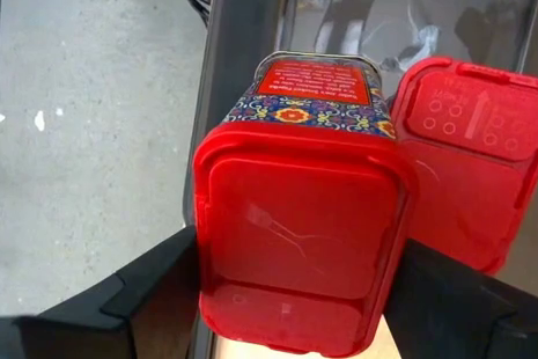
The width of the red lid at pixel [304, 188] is 47 millimeters.
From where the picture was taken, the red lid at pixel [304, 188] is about 78 millimeters away.
